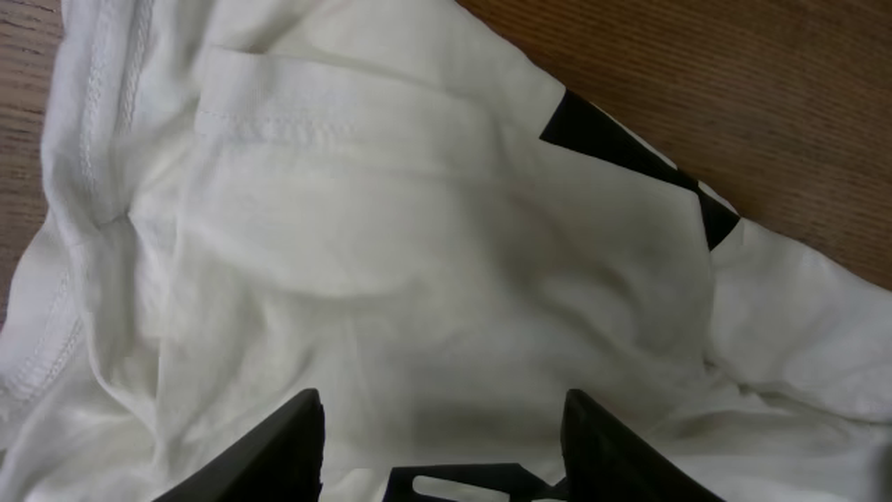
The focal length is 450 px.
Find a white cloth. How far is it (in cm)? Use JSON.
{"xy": [326, 230], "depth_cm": 14.3}
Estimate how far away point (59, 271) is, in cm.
13.3
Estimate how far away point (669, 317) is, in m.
0.17
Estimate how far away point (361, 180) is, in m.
0.14
